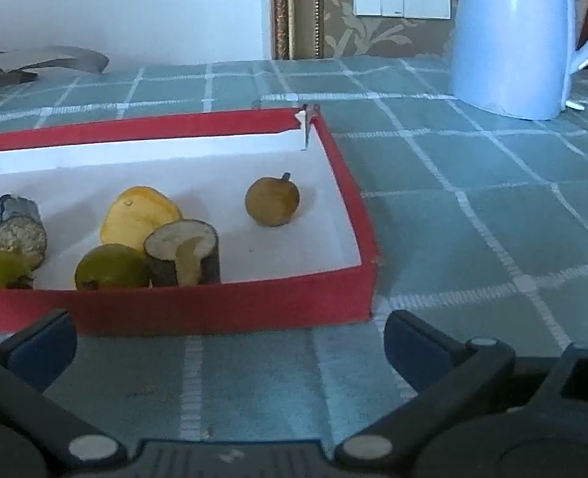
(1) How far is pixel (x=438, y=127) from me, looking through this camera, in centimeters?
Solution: Roughly 43.0 cm from the viewpoint.
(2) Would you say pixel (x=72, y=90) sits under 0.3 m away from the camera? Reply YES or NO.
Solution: NO
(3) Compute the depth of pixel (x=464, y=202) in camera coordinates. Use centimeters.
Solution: The depth is 31.7 cm.
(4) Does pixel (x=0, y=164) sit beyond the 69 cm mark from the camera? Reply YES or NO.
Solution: NO
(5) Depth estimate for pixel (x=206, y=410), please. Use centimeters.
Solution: Depth: 17.8 cm.
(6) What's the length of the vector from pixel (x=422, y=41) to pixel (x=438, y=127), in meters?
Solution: Roughly 0.380 m.
